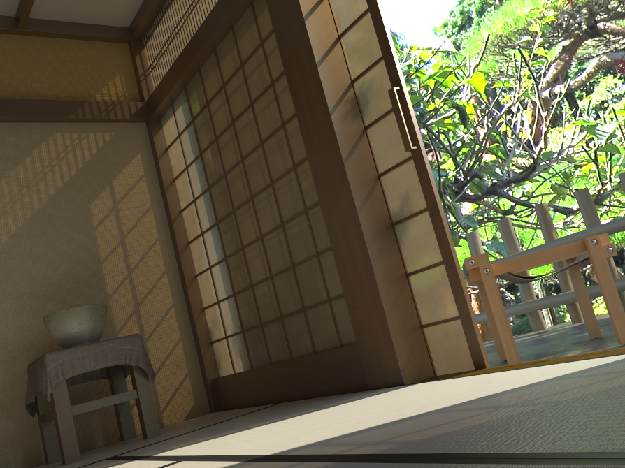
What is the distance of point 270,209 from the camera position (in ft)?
11.9

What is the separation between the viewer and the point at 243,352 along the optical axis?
4.10m

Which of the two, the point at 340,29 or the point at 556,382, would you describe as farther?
the point at 340,29

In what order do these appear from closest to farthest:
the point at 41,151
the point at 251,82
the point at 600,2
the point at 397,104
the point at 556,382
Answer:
the point at 556,382 < the point at 397,104 < the point at 251,82 < the point at 41,151 < the point at 600,2

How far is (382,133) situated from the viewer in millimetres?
2963

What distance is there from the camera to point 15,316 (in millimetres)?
3912

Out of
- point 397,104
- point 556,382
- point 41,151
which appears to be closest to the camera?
point 556,382

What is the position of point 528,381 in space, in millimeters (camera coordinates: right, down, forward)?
(641, 439, 1822)

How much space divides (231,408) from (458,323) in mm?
2094

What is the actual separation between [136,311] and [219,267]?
66 cm

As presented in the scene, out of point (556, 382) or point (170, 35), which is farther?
point (170, 35)

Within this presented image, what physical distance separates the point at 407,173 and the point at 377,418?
1.29m

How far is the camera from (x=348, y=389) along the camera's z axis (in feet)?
10.3

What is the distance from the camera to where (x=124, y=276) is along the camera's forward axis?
4.36 meters

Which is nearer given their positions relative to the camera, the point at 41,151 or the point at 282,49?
the point at 282,49

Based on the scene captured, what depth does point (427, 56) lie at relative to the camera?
9.01m

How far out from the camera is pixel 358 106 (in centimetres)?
307

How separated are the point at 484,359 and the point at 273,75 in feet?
6.28

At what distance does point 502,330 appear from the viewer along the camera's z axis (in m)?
3.01

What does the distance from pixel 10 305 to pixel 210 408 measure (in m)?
1.48

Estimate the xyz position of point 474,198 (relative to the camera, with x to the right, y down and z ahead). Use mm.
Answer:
(2263, -503, 8615)

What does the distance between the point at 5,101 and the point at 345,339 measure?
9.25ft

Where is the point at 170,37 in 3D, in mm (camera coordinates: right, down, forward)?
(-1011, -1406, 4469)
